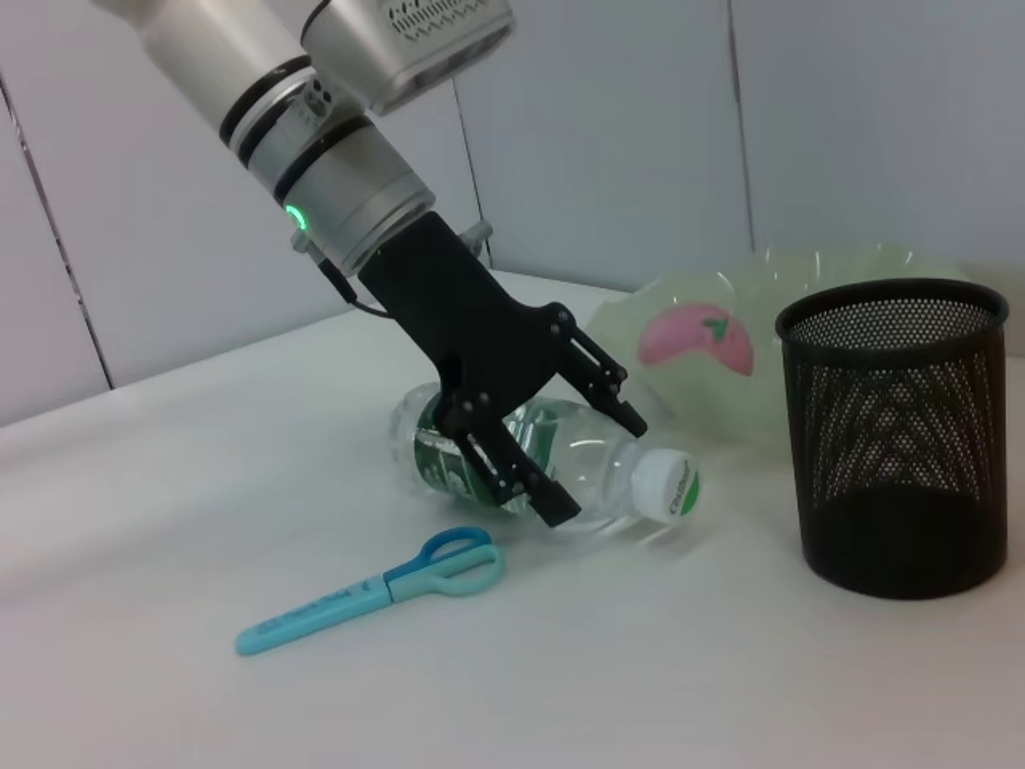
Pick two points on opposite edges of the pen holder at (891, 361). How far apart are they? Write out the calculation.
Physical span ≈ 12.8 cm
Opposite edges: (892, 281), (892, 596)
Apparent span = 596 - 281 = 315 px
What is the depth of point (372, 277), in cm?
41.5
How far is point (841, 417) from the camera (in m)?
0.359
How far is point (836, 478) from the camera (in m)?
0.372
